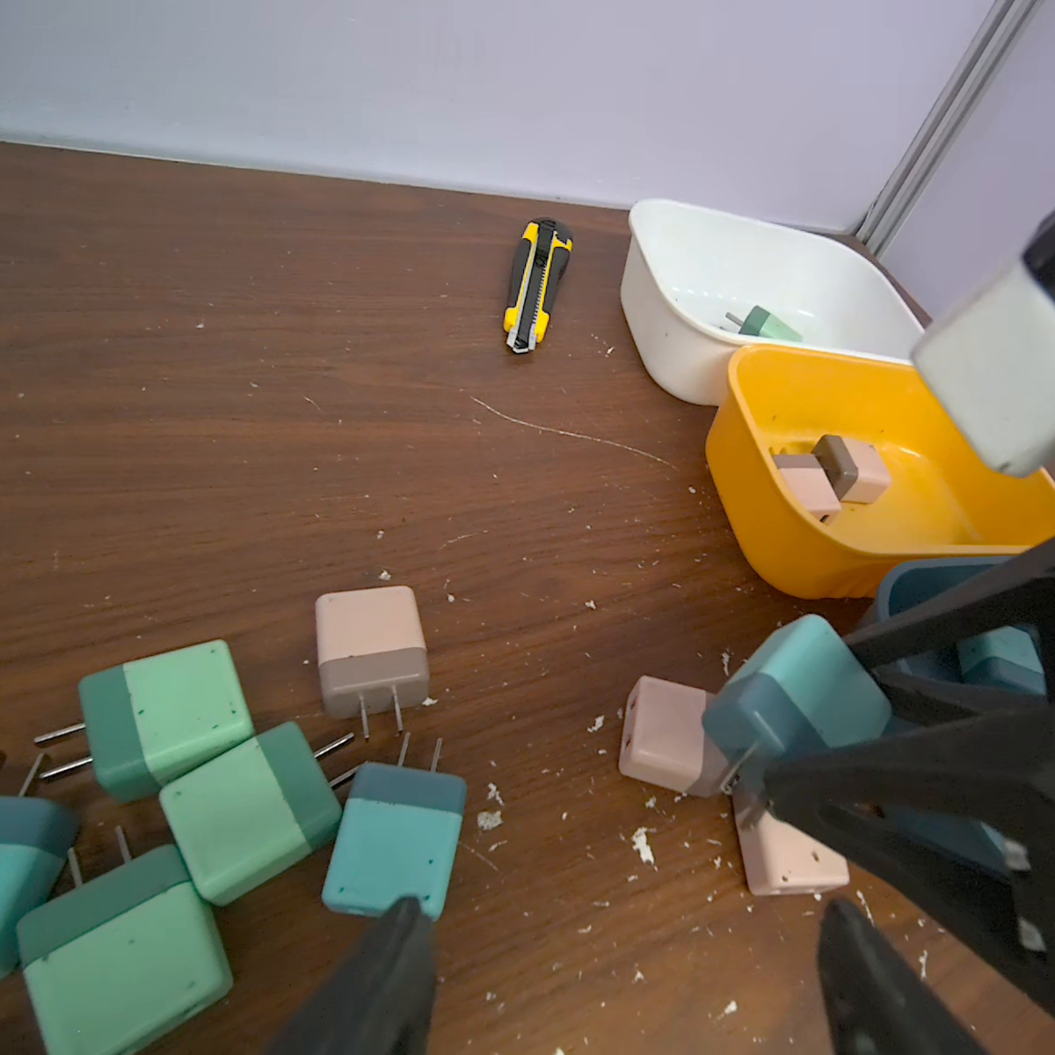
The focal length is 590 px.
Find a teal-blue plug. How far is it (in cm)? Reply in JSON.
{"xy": [398, 841], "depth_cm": 21.0}
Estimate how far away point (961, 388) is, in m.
0.10
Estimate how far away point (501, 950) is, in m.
0.22
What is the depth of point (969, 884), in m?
0.14
